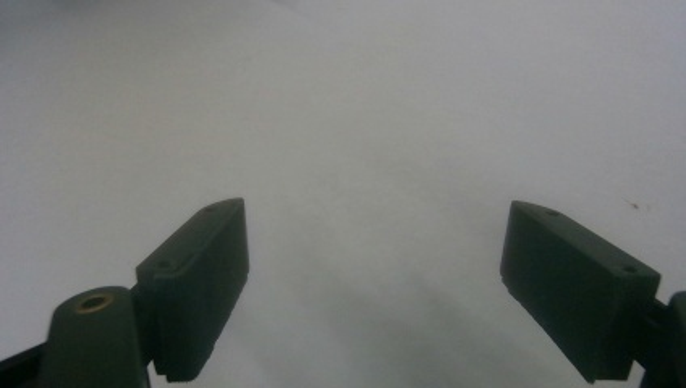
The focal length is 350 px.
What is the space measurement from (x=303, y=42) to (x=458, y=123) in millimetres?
109

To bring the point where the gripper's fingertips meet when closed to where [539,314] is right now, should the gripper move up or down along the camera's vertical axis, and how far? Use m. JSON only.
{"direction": "down", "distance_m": 0.023}

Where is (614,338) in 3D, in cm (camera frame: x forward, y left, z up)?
(6.9, -5.4, -2.9)

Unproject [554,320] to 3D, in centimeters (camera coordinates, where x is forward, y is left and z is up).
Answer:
(8.2, -5.0, -3.0)

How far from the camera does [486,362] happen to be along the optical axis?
0.401ft

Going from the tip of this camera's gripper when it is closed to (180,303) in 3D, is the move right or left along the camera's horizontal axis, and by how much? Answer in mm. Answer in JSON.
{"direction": "left", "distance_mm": 39}

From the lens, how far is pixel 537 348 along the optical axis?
0.409ft

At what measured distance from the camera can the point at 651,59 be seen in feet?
0.68

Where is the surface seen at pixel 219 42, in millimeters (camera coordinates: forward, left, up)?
(220, 77, 95)

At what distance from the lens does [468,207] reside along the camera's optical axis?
0.15m

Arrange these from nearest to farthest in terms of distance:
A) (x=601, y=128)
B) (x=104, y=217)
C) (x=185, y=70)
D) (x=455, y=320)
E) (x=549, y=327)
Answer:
(x=549, y=327)
(x=455, y=320)
(x=104, y=217)
(x=601, y=128)
(x=185, y=70)

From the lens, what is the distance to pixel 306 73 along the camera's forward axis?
20.3cm

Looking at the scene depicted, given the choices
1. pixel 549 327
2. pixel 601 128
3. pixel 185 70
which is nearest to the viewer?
pixel 549 327

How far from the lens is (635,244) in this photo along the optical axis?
5.71 inches

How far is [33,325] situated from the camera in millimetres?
131

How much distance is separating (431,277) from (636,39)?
0.699ft

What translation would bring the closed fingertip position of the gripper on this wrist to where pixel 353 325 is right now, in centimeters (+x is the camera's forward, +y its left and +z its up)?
(1.7, 0.5, -4.2)

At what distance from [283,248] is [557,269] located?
0.10 meters

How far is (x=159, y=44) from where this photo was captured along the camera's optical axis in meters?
0.22

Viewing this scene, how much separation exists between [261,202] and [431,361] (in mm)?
93

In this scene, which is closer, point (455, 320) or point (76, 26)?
point (455, 320)

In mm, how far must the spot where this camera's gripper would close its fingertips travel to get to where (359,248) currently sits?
37

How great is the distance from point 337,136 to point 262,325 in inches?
3.74

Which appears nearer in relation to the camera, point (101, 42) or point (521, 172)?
point (521, 172)

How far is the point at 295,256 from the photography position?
0.473 feet

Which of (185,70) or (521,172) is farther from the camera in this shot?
(185,70)

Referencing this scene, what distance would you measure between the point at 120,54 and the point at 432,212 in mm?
209
